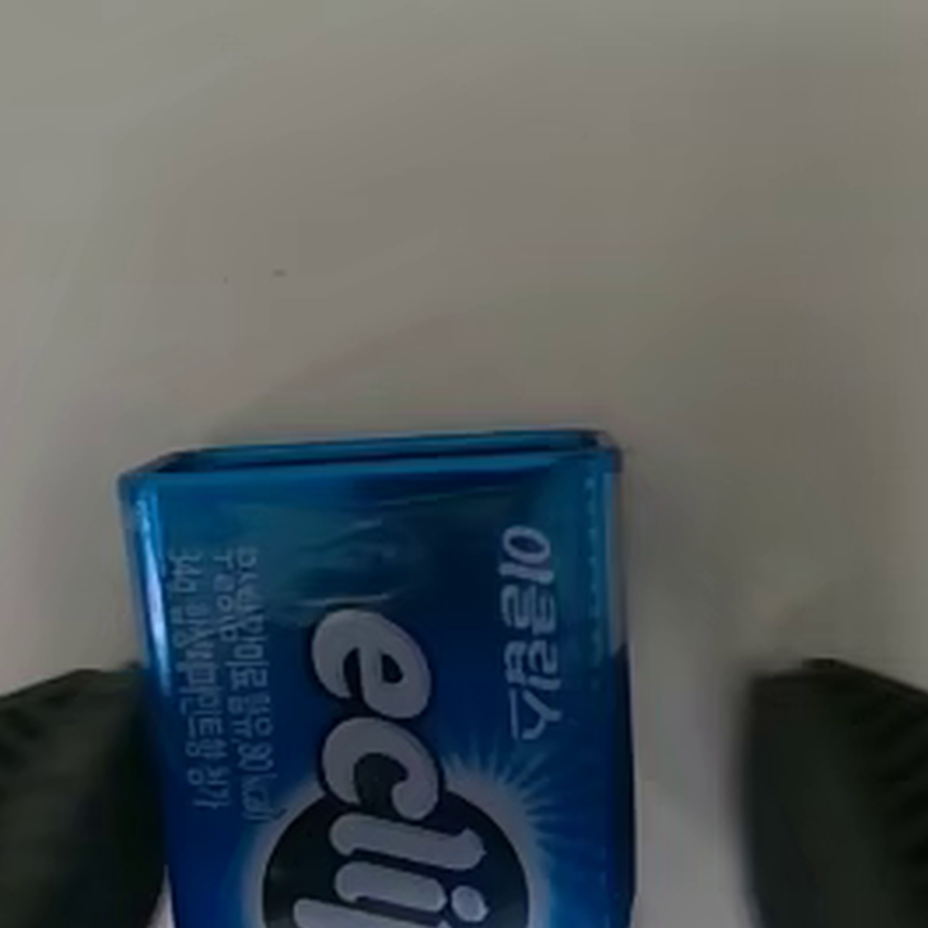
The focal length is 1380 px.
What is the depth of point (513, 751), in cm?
10.6
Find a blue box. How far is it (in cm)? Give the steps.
Location: (383, 621)
Opposite edges: (171, 903), (633, 877)
Apparent span = sqrt((633 - 171)^2 + (903 - 877)^2) = 463 px
Real span ≈ 3.7 cm
Distance from the camera = focal length * real span / apparent span = 1380 * 3.7 / 463 = 11.0 cm
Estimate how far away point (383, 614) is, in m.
0.104
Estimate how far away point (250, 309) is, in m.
0.113
